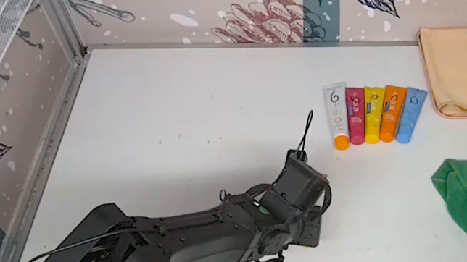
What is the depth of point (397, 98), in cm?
111.6
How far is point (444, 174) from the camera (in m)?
0.997
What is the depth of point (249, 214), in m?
0.658
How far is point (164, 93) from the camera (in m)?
1.144
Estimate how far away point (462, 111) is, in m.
1.093
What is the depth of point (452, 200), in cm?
96.2
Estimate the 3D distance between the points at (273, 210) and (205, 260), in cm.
16.2
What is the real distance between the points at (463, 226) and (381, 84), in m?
0.353
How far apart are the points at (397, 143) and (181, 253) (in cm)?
62.4
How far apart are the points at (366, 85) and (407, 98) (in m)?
0.096
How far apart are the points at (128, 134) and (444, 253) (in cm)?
65.2
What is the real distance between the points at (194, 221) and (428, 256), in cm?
49.6
